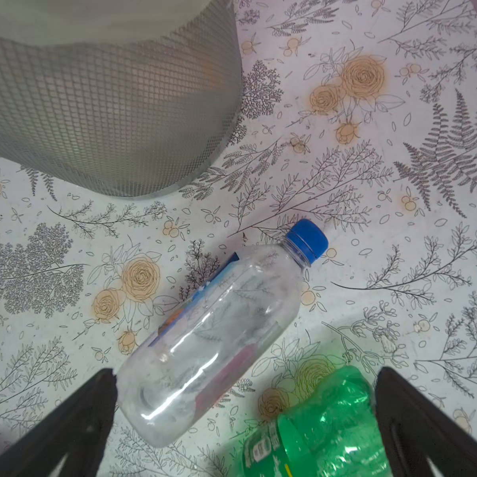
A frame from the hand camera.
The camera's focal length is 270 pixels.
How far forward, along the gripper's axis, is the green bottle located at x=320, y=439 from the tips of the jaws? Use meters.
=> 0.034 m
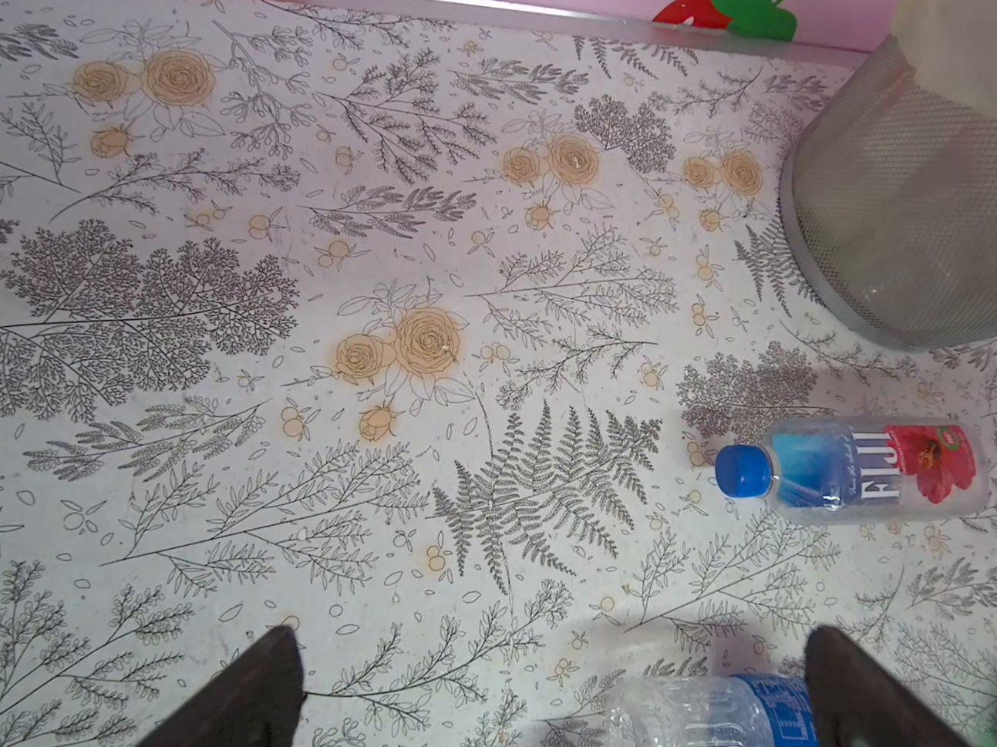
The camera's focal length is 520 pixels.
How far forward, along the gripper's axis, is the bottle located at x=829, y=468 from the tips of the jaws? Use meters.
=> 0.181 m
